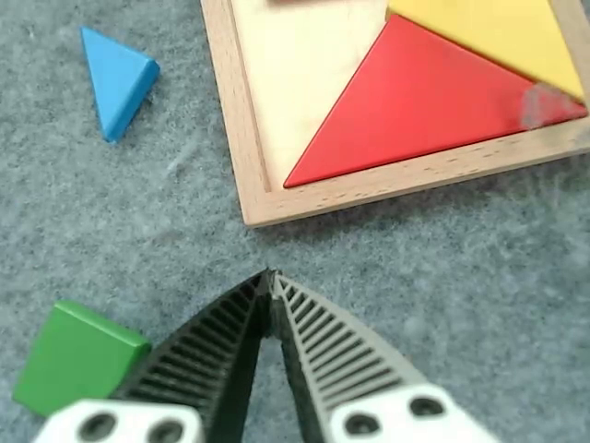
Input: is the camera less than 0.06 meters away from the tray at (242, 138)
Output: nope
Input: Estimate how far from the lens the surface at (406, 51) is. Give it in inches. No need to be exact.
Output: 5 inches
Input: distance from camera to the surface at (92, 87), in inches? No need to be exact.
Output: 6 inches
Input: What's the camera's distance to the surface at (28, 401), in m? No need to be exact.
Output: 0.13 meters
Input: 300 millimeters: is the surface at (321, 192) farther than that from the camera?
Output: nope
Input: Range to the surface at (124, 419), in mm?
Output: 72 millimeters
